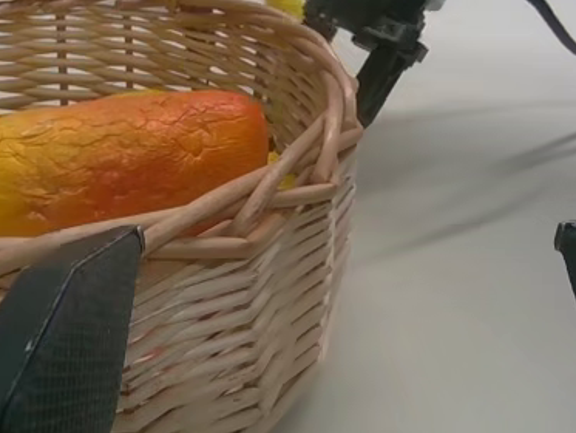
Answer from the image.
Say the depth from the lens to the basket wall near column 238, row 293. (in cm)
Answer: ~14.9 cm.
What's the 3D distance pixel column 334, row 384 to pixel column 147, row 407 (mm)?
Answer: ~83 mm.
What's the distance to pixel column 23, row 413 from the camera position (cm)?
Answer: ~5.9 cm.
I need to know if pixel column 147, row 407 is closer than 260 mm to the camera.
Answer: Yes.
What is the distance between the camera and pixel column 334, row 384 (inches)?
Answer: ~8.6 in.
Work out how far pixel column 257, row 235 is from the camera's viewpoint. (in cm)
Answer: ~14.2 cm.
